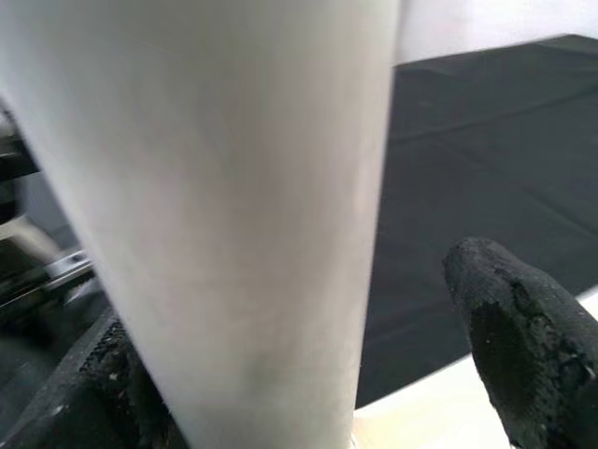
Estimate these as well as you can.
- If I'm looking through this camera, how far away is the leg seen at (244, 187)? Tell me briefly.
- Approximately 4.2 cm.
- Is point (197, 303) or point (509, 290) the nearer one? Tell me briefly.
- Point (197, 303) is the nearer one.
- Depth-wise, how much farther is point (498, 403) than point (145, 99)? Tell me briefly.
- That's about 3.6 cm.
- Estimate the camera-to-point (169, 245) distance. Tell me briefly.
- About 4.5 cm.
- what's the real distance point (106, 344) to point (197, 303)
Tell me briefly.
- Roughly 2.7 cm in a straight line.
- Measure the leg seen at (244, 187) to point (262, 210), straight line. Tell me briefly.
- Straight line: 0.4 cm.
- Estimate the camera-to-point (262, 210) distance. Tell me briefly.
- 4.4 cm.
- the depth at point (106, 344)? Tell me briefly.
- Close to 6.5 cm.
